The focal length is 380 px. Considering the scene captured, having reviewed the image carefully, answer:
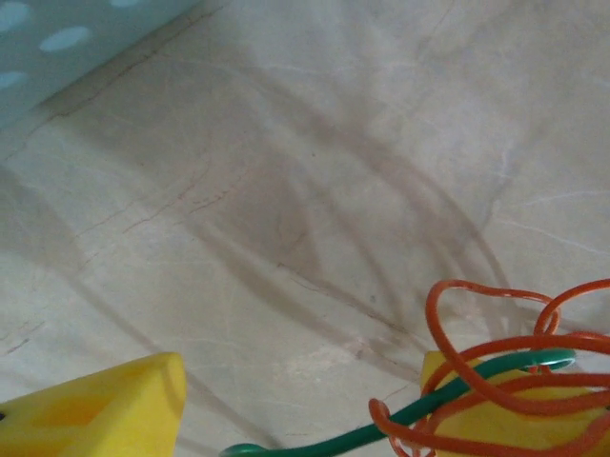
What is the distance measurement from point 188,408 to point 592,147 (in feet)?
0.43

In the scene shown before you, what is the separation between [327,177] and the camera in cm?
9.3

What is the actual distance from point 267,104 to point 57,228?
64 millimetres

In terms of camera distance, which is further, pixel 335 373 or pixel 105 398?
pixel 335 373

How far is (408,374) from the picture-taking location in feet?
0.36

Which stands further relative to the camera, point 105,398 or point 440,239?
point 440,239

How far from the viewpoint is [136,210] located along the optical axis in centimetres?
9.6

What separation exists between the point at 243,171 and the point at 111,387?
0.179ft

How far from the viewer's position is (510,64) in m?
0.09

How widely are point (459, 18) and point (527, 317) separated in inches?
3.14

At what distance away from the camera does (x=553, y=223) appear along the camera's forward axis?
0.315 feet

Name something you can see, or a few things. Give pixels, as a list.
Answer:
- orange cable (432, 319)

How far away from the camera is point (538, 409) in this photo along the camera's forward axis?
6.4cm

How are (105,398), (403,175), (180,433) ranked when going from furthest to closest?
(180,433)
(403,175)
(105,398)

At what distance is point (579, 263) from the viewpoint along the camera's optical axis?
99 millimetres

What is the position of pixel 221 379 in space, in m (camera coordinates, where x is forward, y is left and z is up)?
(0.110, 0.023, -0.044)

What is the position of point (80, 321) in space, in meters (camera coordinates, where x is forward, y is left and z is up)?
(0.105, 0.062, -0.026)

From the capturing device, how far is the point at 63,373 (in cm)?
11.0
